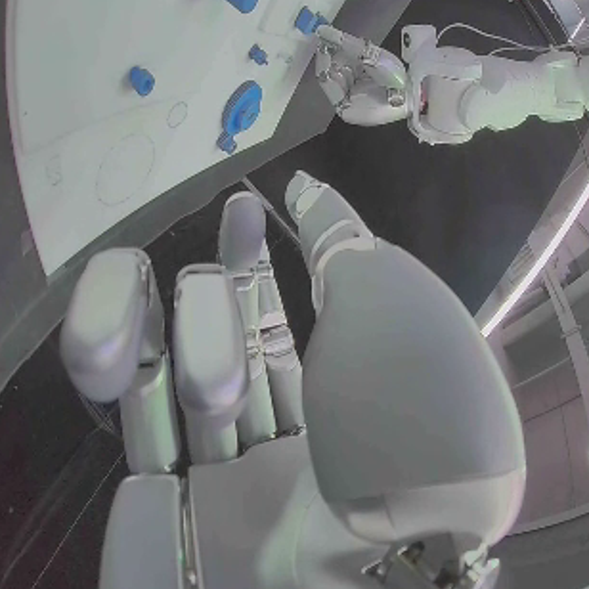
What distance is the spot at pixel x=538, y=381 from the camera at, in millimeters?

About 1822 mm.

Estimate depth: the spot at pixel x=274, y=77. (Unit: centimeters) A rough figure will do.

Roughly 30 cm.

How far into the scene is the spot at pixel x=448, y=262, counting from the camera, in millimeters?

Roughly 1072 mm.

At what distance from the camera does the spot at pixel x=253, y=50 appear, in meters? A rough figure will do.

It's roughly 0.22 m from the lens.

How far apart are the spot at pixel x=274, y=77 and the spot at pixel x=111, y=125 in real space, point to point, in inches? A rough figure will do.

It comes to 9 in.

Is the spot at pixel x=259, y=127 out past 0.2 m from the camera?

Yes

